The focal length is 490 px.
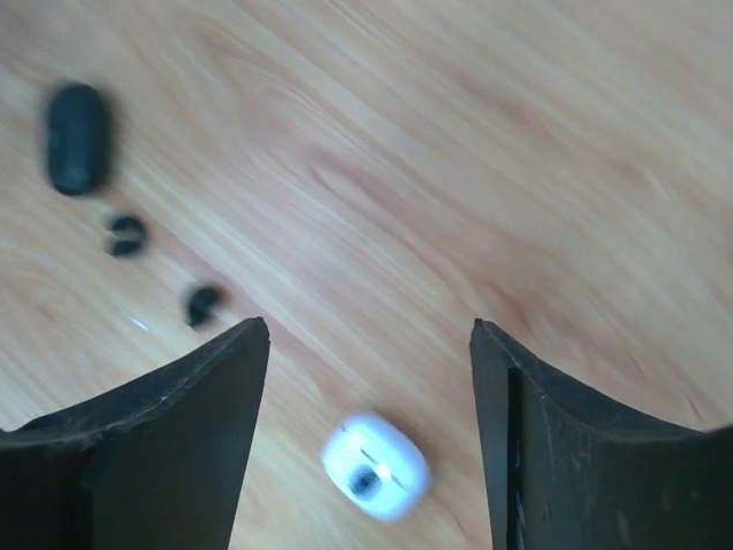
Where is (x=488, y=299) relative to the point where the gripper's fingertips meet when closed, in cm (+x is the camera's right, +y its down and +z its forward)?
(6.6, -0.4, 10.9)

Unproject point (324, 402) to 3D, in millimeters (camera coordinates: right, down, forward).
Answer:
(-24, 74, 286)

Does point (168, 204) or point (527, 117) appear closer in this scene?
point (527, 117)

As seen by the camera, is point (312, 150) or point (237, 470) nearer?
point (237, 470)

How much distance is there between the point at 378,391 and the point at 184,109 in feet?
0.650

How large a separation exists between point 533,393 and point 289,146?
224 mm

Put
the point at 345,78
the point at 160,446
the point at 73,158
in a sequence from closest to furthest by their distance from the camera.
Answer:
the point at 160,446 → the point at 345,78 → the point at 73,158

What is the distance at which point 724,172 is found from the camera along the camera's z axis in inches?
8.93

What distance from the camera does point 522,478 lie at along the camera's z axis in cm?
8.8

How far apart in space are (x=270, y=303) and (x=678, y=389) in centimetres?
22.1

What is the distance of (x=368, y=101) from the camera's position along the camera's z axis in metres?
0.264

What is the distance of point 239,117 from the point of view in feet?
0.924

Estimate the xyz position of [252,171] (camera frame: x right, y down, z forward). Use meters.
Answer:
(-0.065, -0.059, 0.283)

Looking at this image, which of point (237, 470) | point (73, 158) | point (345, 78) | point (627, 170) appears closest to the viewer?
point (237, 470)

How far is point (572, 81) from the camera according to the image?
239 mm

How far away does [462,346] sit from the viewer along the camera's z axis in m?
0.264

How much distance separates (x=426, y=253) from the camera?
264mm

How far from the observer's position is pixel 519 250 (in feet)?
0.828

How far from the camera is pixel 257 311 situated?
0.952ft

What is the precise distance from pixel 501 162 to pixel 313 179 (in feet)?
0.334

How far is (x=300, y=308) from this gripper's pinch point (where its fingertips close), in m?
0.139

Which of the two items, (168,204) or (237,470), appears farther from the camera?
(168,204)

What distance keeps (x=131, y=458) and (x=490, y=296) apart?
0.212 meters

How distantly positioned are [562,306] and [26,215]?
334 millimetres

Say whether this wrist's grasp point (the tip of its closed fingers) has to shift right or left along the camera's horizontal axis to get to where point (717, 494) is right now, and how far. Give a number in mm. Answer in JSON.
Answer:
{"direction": "right", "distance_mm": 32}

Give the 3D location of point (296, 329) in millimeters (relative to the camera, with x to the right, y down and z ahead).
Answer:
(-40, 31, 286)

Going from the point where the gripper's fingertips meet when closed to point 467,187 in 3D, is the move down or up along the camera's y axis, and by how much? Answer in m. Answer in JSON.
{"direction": "up", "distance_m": 0.063}
